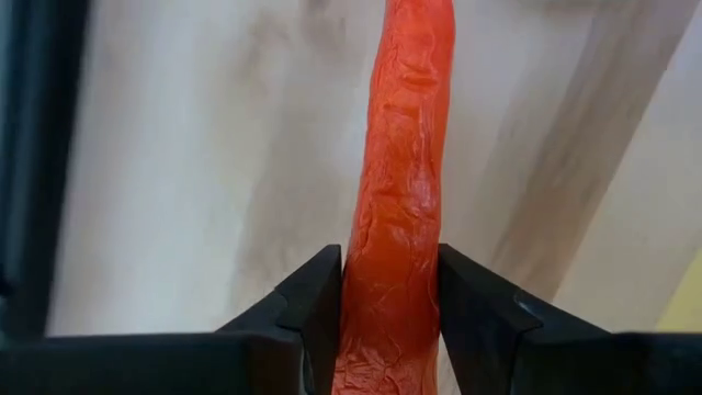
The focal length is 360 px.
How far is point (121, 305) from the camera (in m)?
0.182
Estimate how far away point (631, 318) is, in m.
0.133
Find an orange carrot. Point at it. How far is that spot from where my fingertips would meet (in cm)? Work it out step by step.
Where the fingertips would meet: at (387, 263), depth ≈ 11.0 cm
Orange carrot: at (386, 362), depth ≈ 8.6 cm
Forward = object depth − fingertip depth = 8.6 − 11.0 = -2.4 cm
Right of the fingertips ≈ -0.2 cm
Down from the fingertips ≈ 2.0 cm
Distance = √(forward² + right² + down²) = √((-2.4)² + (-0.2)² + 2.0²) = 3.1 cm
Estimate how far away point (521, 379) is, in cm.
5.8
